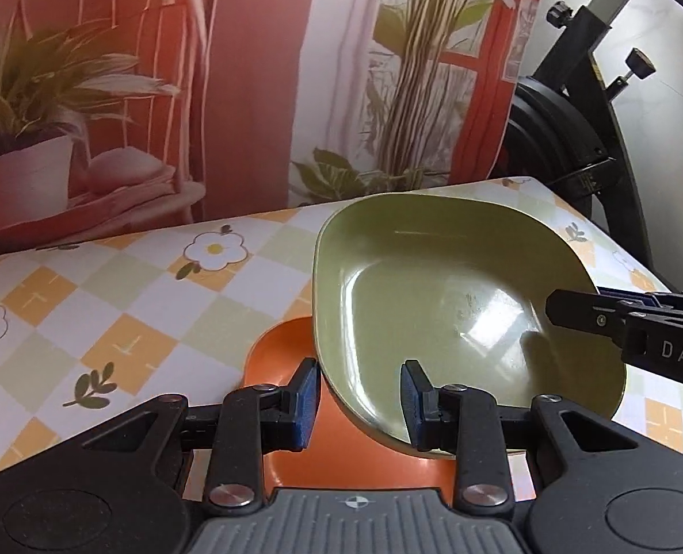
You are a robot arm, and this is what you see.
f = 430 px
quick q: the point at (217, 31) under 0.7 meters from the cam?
Yep

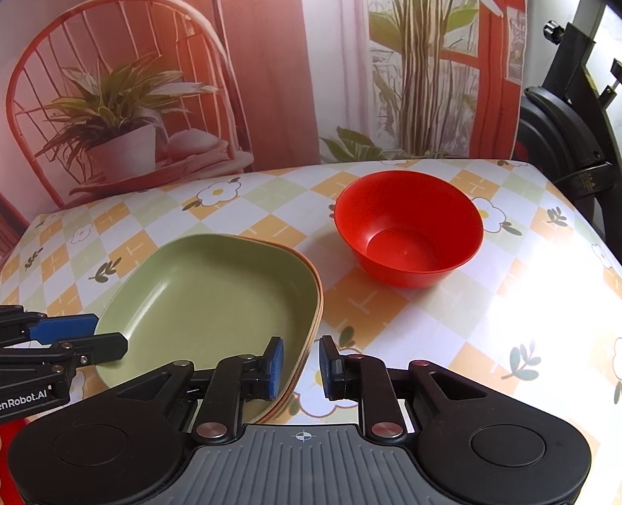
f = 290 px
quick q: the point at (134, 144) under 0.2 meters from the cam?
Nope

